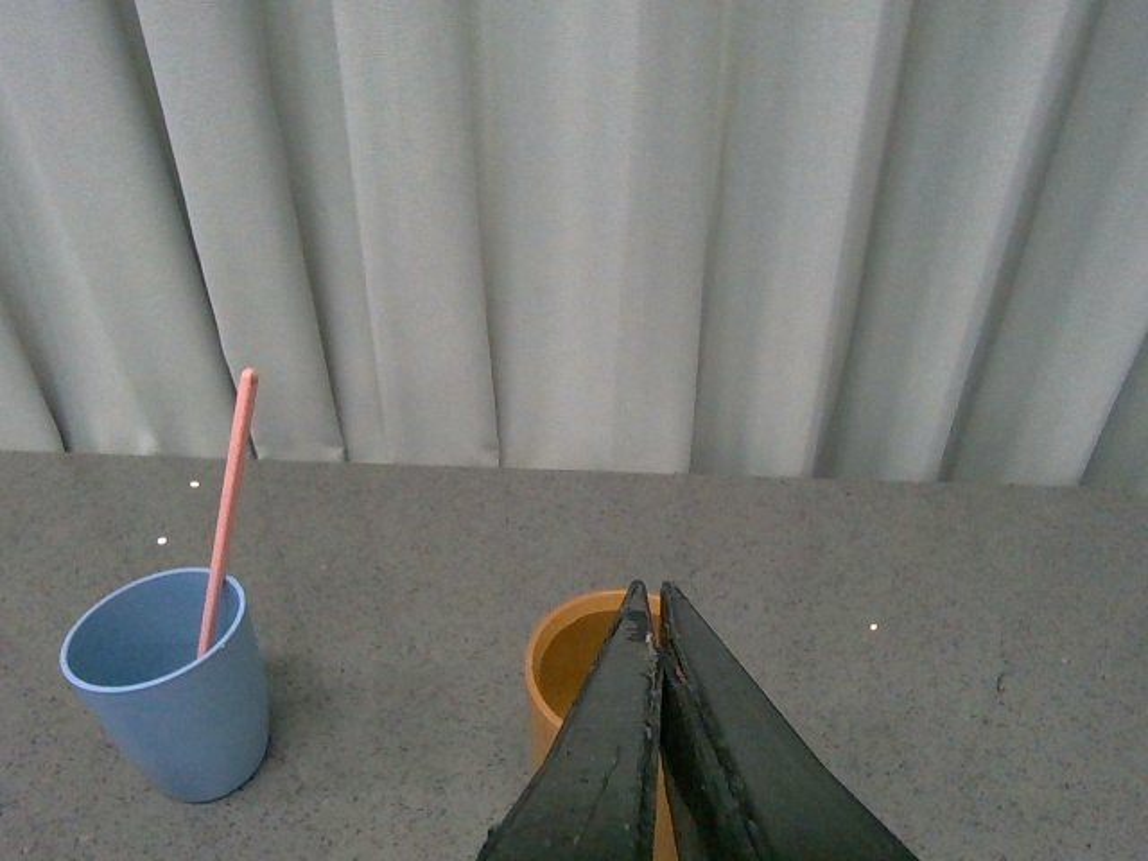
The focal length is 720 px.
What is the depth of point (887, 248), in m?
0.572
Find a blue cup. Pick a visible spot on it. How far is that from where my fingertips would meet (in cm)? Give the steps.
Where the fingertips would meet: pixel (631, 599), depth ≈ 10.0 cm
Blue cup: pixel (185, 716), depth ≈ 32.9 cm
Ahead = object depth − fingertip depth = 32.9 − 10.0 = 22.9 cm
Right of the fingertips ≈ -18.9 cm
Down from the fingertips ≈ 10.6 cm
Total distance = √(ahead² + right² + down²) = √(22.9² + (-18.9)² + 10.6²) = 31.5 cm
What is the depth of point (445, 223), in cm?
52.4
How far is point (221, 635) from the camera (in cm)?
37.0
